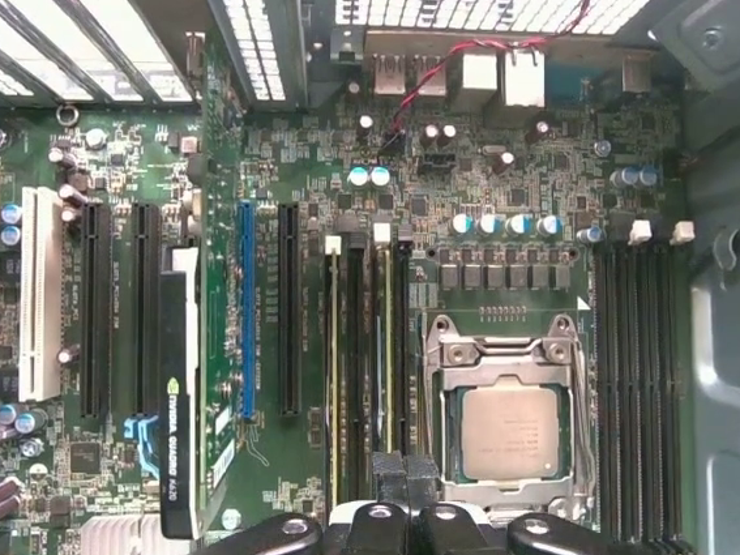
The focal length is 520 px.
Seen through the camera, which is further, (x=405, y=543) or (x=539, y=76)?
(x=539, y=76)

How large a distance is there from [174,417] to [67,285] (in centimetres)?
10.3

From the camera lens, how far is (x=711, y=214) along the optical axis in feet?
0.759

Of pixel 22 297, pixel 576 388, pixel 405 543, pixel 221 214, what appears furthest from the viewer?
pixel 576 388

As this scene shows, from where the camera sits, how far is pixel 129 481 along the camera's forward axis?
8.63 inches

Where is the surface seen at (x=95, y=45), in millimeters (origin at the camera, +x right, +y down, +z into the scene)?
(-92, -78, 172)

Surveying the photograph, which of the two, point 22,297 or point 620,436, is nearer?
point 22,297

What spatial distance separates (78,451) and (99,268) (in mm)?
78

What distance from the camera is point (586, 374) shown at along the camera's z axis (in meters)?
0.237

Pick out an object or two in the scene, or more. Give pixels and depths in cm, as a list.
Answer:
- CPU socket [512,418]: 22.6 cm

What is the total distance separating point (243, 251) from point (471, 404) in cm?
11.8

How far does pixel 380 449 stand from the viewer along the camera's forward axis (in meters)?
0.225

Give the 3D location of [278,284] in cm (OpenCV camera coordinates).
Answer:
(-4.0, 0.3, 22.8)

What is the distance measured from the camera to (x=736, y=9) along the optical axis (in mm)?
165

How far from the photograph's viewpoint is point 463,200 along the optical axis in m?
0.236

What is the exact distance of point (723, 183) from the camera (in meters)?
0.223

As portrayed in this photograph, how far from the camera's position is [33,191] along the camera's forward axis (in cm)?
20.6
